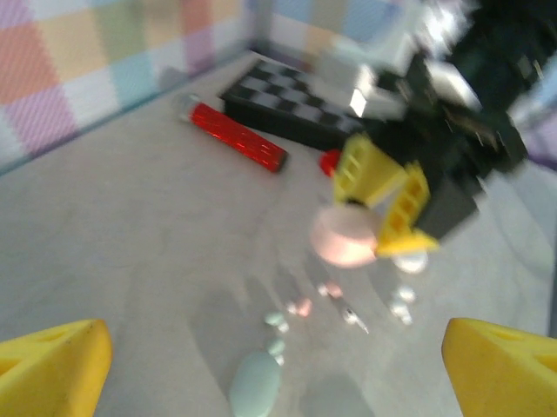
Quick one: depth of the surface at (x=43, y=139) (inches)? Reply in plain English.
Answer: 21.1 inches.
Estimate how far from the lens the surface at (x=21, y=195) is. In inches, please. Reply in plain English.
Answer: It's about 18.2 inches away.
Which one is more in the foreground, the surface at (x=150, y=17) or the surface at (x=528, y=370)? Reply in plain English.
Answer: The surface at (x=528, y=370) is in front.
